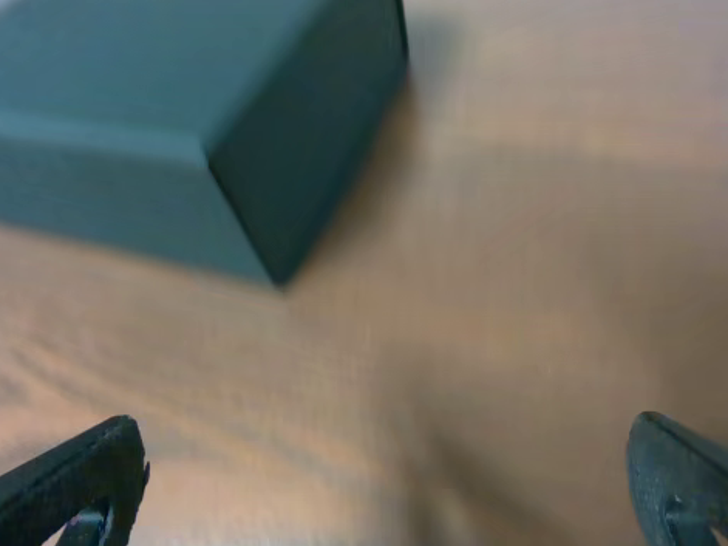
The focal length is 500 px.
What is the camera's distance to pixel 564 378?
0.17 meters

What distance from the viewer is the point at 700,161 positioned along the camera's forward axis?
220mm

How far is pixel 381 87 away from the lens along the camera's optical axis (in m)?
0.27

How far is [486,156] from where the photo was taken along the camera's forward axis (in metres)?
0.25

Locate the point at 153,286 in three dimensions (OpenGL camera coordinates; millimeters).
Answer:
(-97, -6, -235)

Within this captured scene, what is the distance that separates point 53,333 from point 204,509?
11.8cm

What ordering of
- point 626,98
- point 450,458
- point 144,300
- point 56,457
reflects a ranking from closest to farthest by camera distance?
point 56,457, point 450,458, point 144,300, point 626,98

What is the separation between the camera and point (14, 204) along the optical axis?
0.809 ft

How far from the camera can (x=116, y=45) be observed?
210 mm

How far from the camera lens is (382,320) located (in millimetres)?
201

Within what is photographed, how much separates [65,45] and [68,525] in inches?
8.28

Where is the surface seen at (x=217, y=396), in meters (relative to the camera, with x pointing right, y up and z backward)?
(-0.056, -0.048, -0.195)

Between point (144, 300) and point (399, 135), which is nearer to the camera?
point (144, 300)

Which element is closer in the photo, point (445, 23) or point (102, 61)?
point (102, 61)

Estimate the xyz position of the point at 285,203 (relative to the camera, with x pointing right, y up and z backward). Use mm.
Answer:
(-32, 29, -208)

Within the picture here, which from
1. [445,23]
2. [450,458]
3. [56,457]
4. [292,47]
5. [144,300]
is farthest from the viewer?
[445,23]

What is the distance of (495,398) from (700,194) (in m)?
0.13

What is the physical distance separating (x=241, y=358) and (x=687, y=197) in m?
0.20

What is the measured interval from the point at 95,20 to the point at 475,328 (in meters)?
0.22

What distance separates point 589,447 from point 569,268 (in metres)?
0.07

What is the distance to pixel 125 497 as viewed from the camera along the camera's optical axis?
0.306 feet

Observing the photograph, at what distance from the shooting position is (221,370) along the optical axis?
7.92 inches

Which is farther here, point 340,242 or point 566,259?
point 340,242
